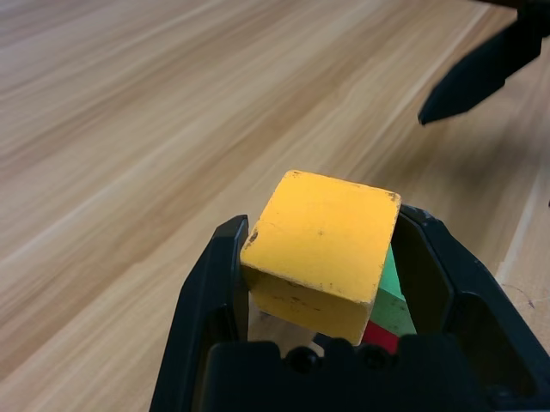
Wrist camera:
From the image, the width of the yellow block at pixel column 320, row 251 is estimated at 3.9 cm.
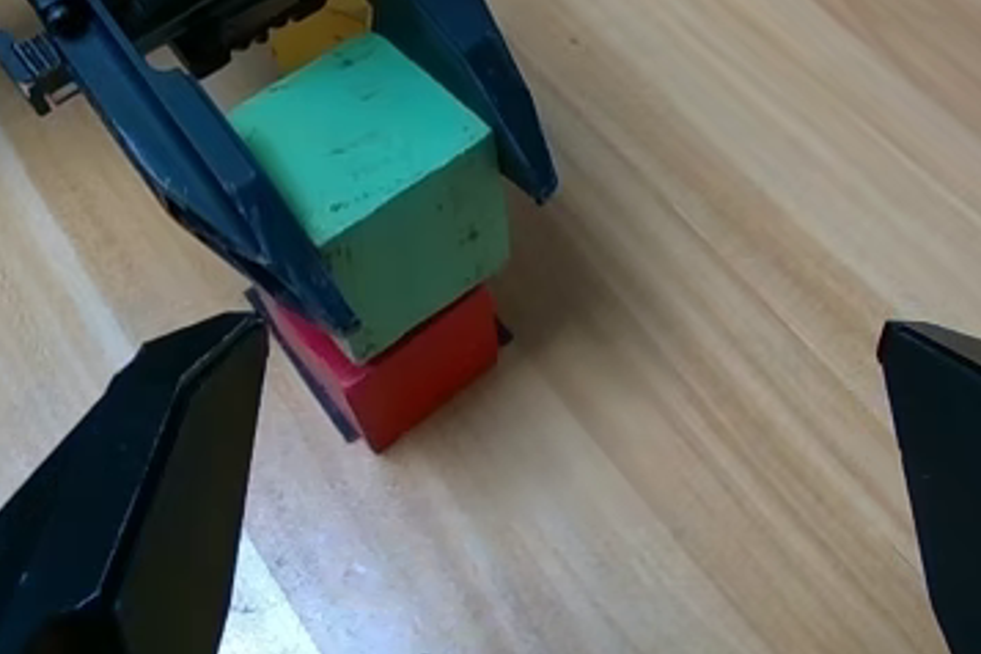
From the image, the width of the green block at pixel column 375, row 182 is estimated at 3.9 cm.
